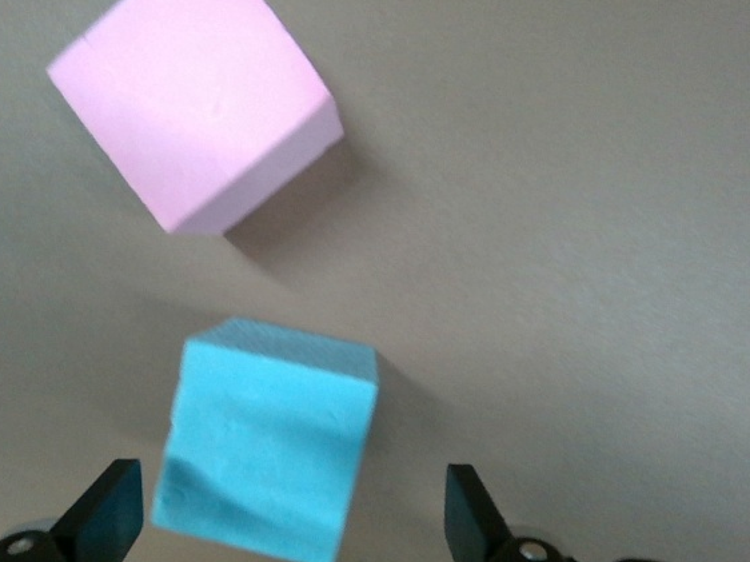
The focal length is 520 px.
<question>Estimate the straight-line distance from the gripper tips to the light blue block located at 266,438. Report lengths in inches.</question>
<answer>The fingertips are 0.8 inches from the light blue block located at 266,438.</answer>
